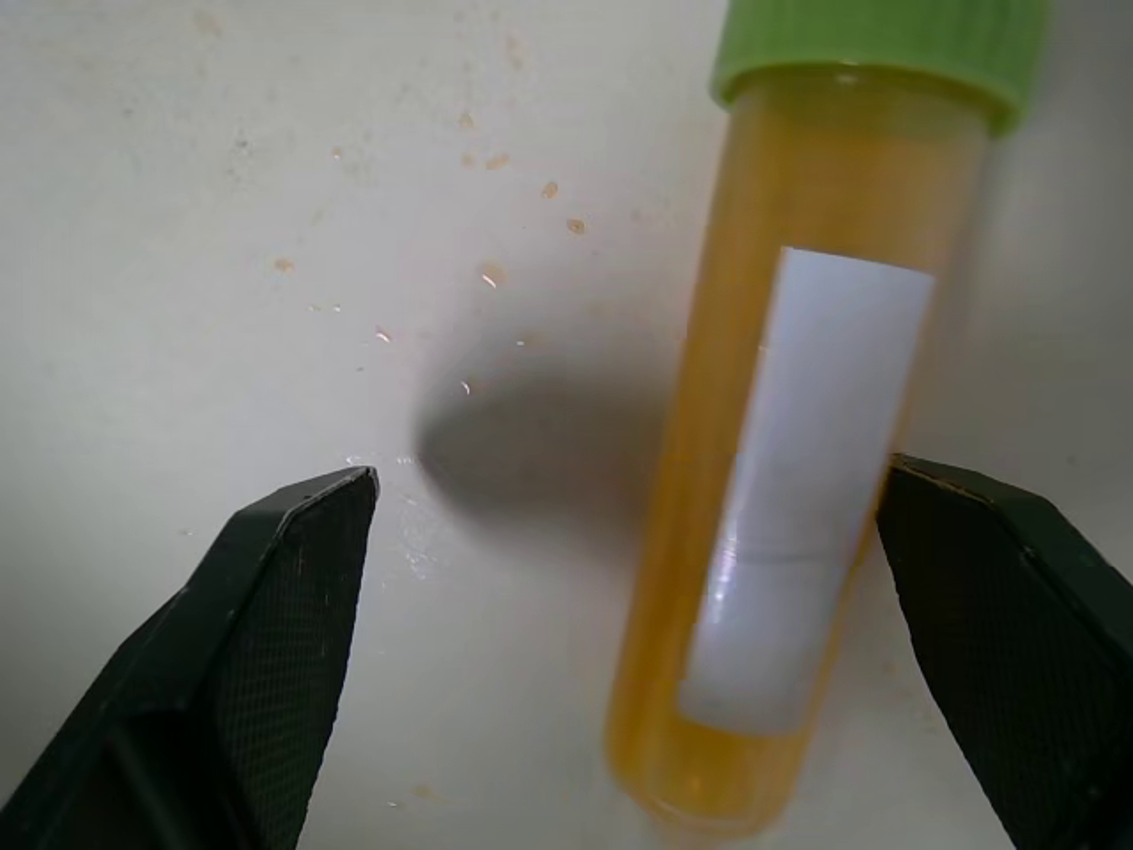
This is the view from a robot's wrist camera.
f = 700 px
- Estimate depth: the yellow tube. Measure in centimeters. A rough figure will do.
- ~7 centimetres
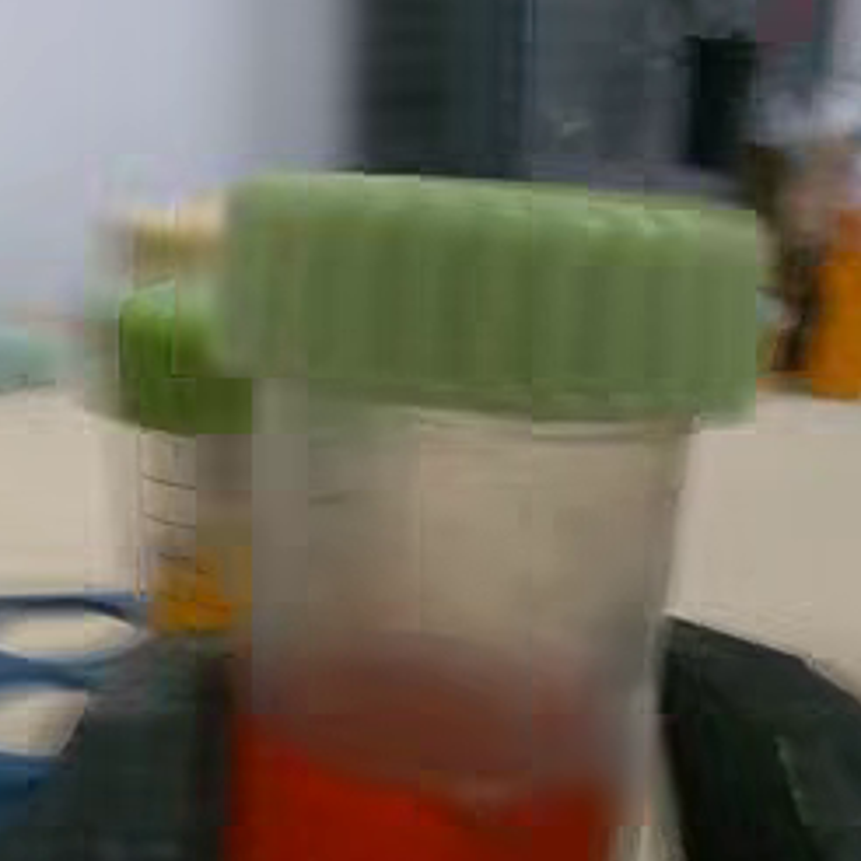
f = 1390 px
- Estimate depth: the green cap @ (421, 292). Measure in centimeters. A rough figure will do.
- ~8 centimetres
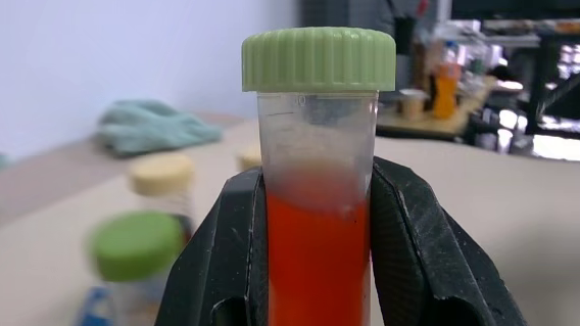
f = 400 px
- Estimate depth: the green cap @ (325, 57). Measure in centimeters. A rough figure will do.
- ~7 centimetres
